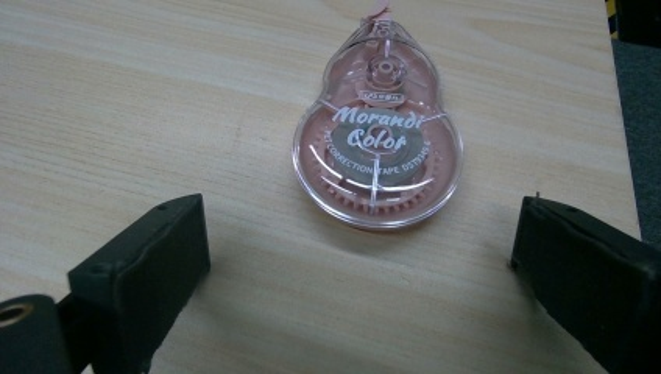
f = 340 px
Of the two, the tape at pixel column 378, row 147 and point column 462, row 88, the one nearest the camera is the tape at pixel column 378, row 147.
The distance between the lens and point column 45, row 41 is 0.146 m.
The z-distance from the camera to point column 318, row 35 is 0.149 m.
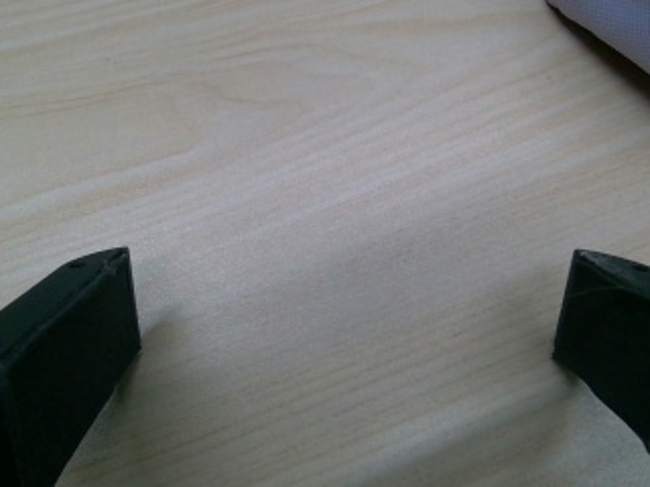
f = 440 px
Of the two, point column 59, row 410 and point column 84, row 108, the one nearest the camera is point column 59, row 410.
The distance between the lens and point column 460, row 155 is 0.129 m.
The z-distance from the camera to point column 181, row 134 is 0.128 m.
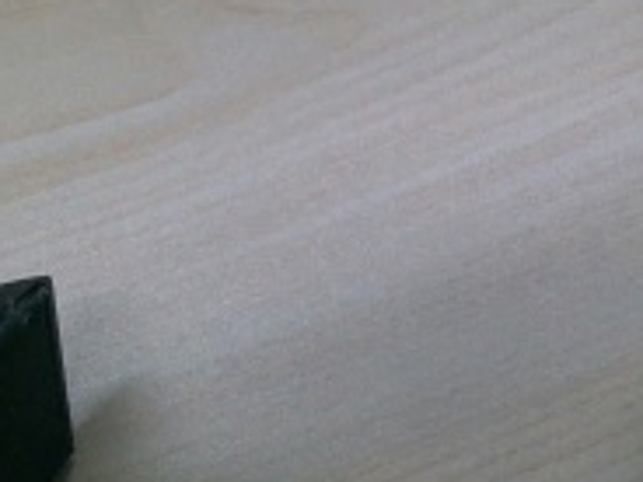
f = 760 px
Of the two, point column 106, row 33 and point column 435, row 232, the one nearest the camera is point column 435, row 232.
The distance between the lens and point column 302, row 284 is 0.112 m.
The z-distance from the camera to point column 592, row 176 is 0.119 m.
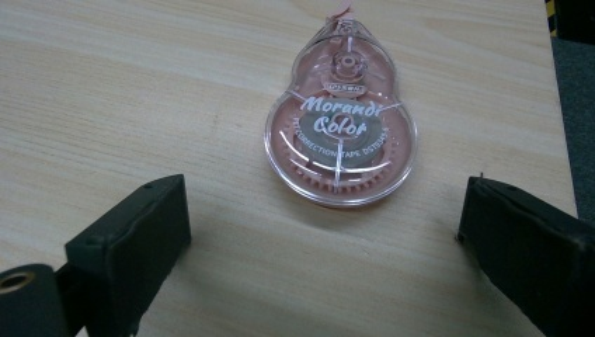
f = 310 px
Of the two, point column 373, row 292 and point column 249, row 38, the one nearest the camera is point column 373, row 292.
The distance between the lens and point column 275, row 200 is 0.109 m.
The z-distance from the camera to point column 239, row 164 is 0.116 m.
